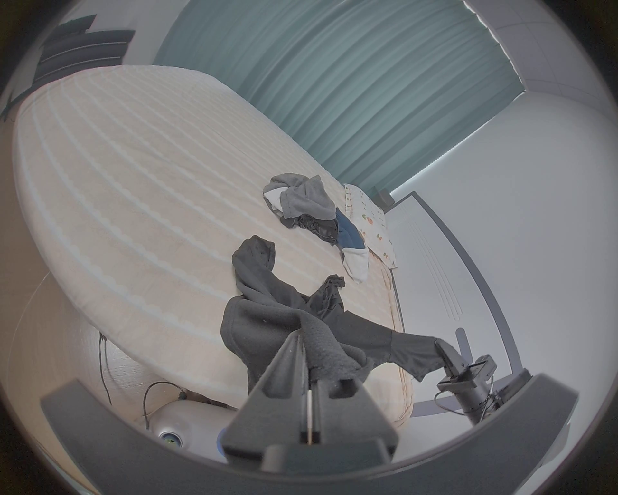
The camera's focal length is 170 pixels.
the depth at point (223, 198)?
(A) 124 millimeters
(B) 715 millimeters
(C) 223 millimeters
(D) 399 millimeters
D
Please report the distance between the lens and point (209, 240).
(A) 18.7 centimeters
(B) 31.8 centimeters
B
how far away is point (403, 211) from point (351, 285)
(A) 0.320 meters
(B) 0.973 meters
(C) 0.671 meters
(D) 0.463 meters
B
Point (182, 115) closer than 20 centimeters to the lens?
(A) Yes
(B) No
B
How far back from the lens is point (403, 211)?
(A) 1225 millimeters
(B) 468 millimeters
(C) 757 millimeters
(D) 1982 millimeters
A
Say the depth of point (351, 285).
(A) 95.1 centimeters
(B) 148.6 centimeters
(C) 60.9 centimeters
C
